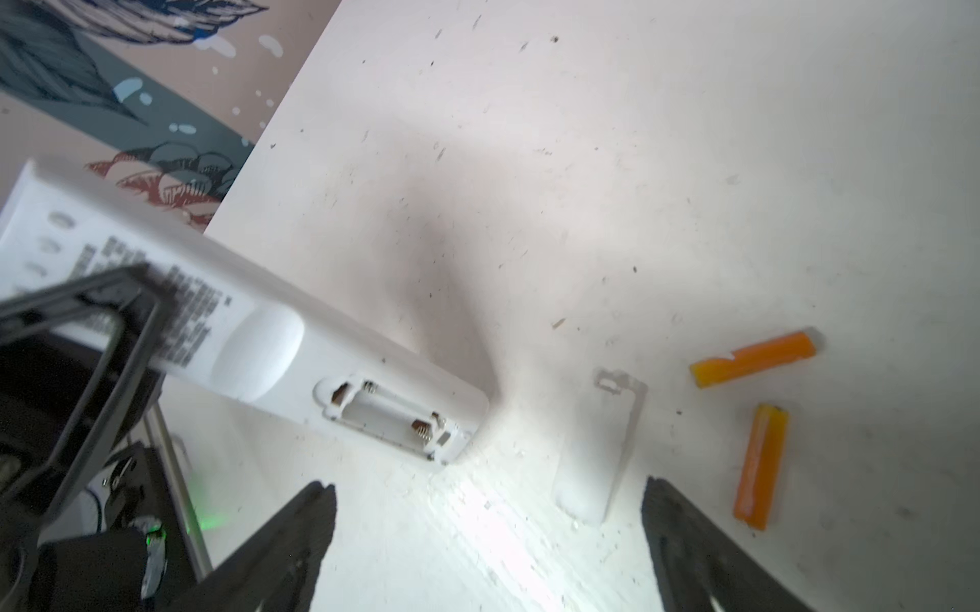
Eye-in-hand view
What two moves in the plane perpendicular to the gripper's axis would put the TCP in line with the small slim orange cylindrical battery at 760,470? Right by 104 mm; down by 25 mm.
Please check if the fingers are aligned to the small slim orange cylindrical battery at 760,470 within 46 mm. No.
